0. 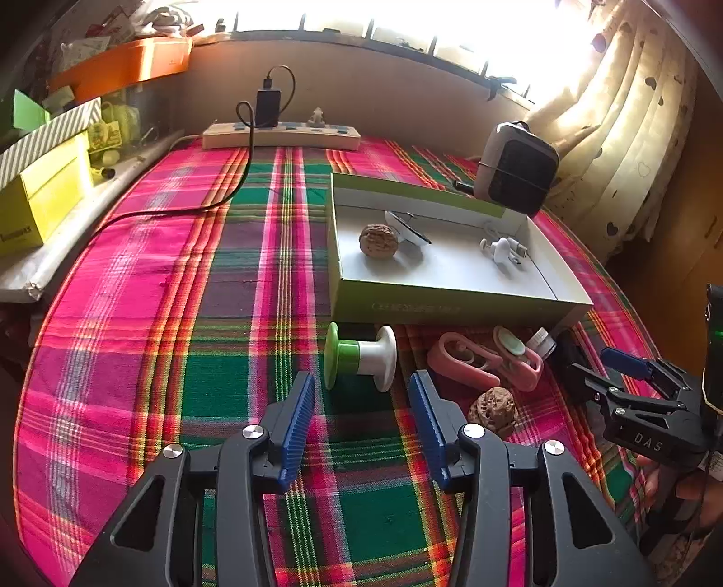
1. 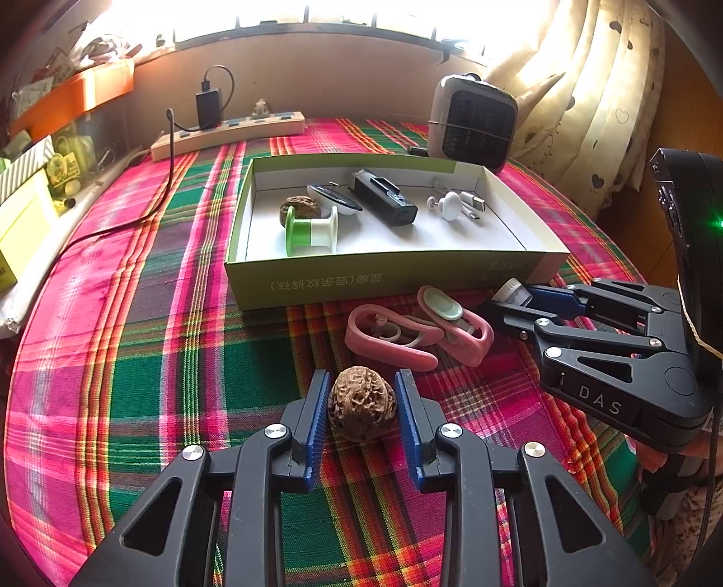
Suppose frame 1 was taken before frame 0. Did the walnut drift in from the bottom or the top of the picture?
the bottom
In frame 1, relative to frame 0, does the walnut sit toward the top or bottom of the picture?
bottom
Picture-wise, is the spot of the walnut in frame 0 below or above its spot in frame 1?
above
